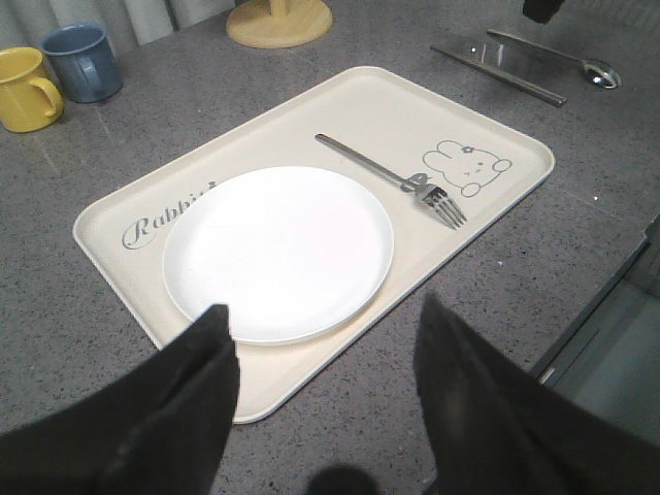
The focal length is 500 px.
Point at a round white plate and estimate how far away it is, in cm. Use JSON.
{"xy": [285, 244], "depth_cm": 41.9}
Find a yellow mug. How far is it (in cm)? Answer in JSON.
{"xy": [31, 100], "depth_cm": 55.0}
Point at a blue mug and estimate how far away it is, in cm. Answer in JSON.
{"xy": [78, 52], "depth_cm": 55.7}
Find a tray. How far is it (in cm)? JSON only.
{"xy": [404, 126], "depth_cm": 52.7}
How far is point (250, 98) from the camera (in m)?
0.592
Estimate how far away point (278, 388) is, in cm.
33.6
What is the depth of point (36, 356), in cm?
36.9
